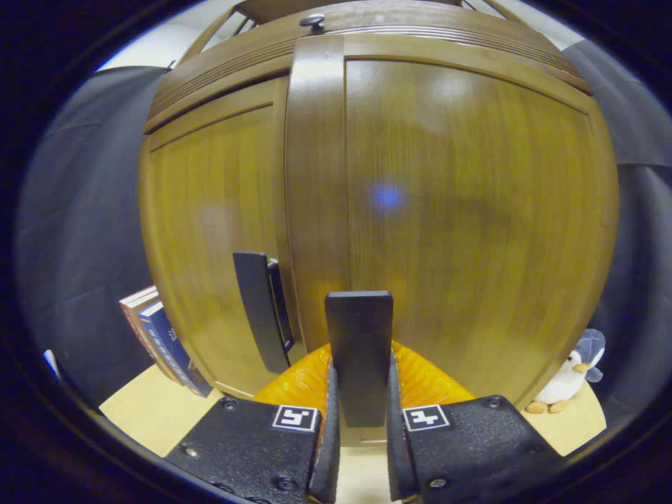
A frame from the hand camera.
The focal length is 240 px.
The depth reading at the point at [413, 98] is 109 millimeters.
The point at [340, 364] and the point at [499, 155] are 171 millimeters apart.
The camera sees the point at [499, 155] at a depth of 105 millimeters.
